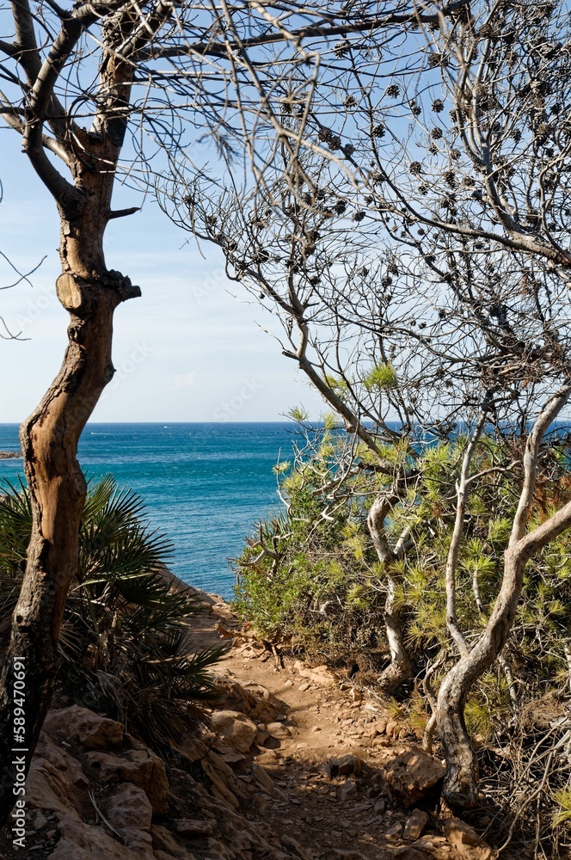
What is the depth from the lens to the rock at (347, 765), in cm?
628.1
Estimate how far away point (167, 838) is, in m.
4.07
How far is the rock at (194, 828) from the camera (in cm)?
435.2
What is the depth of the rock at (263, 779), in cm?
599.6
